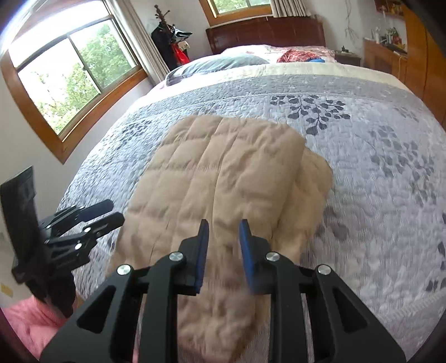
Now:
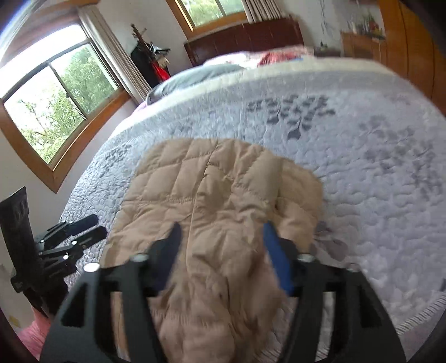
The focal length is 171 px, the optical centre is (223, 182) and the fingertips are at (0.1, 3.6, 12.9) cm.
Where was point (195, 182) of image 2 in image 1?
[221, 155]
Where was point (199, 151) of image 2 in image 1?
[229, 127]
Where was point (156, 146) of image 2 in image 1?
[183, 121]
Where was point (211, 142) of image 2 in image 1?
[240, 121]
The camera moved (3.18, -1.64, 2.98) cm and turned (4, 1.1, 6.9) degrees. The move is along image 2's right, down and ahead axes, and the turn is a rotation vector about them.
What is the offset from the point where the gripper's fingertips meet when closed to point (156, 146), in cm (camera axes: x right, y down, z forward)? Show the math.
Match in image 1: (183, 121)
Lens distortion: too large to triangulate
Depth ≈ 26.8 cm
Right of the camera ≈ -11.3 cm
Down from the camera ≈ -6.1 cm
From the fingertips = (right, down, depth) - fingertips = (-11.3, -6.1, 26.8) - (0.1, 3.6, 12.9) = (-11.4, -9.7, 13.9) cm
Between the fingers? no
